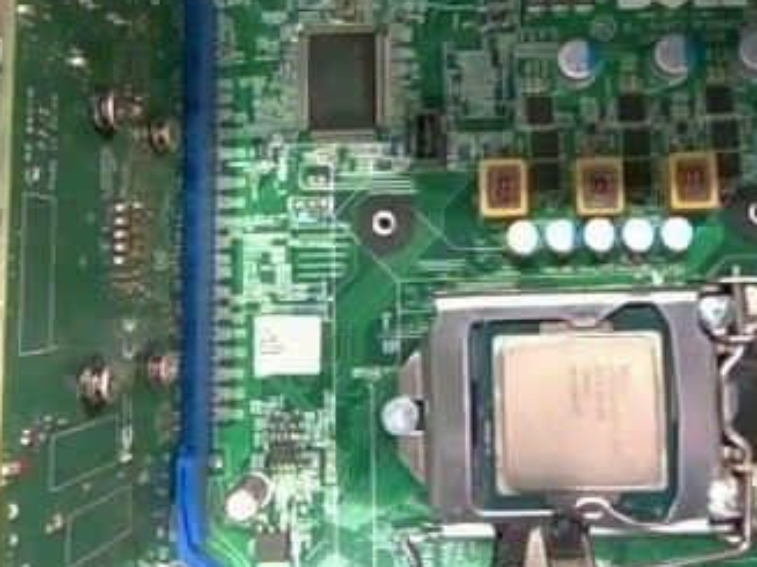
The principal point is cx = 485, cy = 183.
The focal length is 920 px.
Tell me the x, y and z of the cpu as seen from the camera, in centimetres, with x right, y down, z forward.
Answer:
(1.8, 4.4, 17.5)
